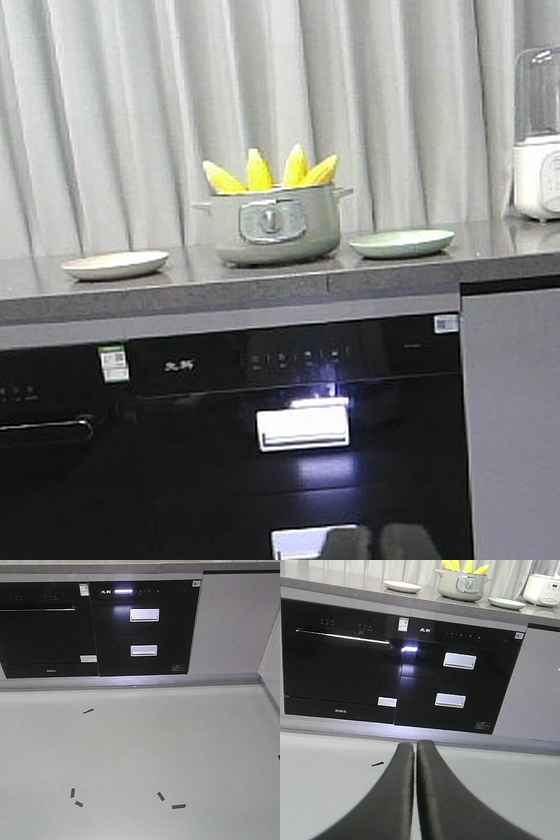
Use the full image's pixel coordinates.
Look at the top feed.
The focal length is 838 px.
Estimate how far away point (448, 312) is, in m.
1.449
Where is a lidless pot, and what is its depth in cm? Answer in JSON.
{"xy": [278, 224], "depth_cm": 148.1}
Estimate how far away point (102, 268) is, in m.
1.524
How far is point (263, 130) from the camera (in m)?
1.977
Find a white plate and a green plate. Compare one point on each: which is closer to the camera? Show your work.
White plate: at (116, 263), depth ≈ 162.8 cm
Green plate: at (403, 244), depth ≈ 147.3 cm
Depths: 147.3 < 162.8
Answer: green plate
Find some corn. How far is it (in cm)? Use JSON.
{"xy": [261, 171], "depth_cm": 165.6}
